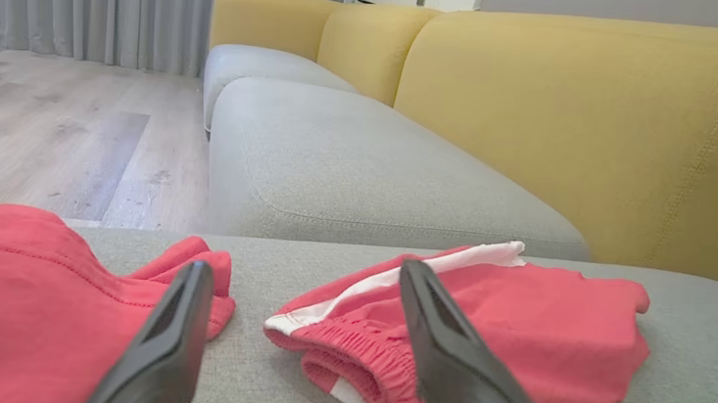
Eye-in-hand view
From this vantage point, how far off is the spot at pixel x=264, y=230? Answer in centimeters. 61.4 cm
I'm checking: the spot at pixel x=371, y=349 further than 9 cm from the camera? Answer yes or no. yes
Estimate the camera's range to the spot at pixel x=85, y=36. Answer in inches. 121.8 in
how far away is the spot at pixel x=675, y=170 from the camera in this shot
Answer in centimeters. 74.6 cm
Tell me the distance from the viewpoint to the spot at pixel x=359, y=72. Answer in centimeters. 202.1 cm
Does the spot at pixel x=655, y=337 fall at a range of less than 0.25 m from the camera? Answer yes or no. no
